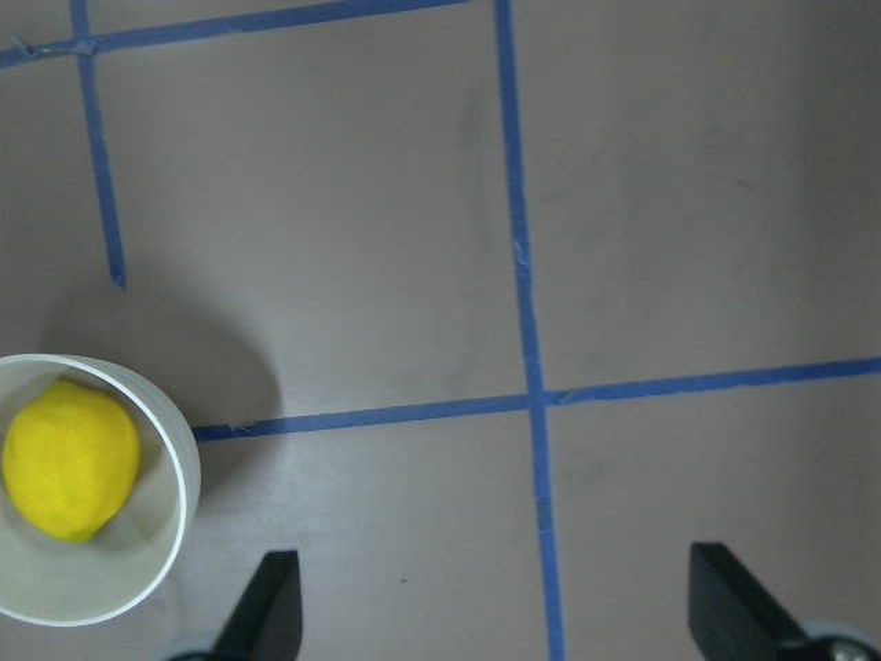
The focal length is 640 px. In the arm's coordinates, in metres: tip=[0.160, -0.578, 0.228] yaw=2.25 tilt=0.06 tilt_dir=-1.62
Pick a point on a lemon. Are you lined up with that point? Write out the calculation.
Lemon: at (72, 448)
Where the gripper would land: (480, 397)
Error right in the picture ≈ -0.226 m
Error up in the picture ≈ -0.016 m
Picture right, in the arm's axes = (cos(yaw), sin(yaw)) = (cos(2.25), sin(2.25)) = (-0.628, 0.778)
Picture up, in the arm's axes = (-sin(yaw), cos(yaw)) = (-0.778, -0.628)
Move = error right * picture right + error up * picture up = -0.226 * (-0.628, 0.778) + (-0.016) * (-0.778, -0.628) = (0.154, -0.166) m
New position = tip + move = (0.160, -0.578) + (0.154, -0.166) = (0.314, -0.744) m
Length of the move = sqrt(0.154^2 + (-0.166)^2) = 0.226 m
Lined up (within 0.02 m)? 0.226 >= 0.02, so no
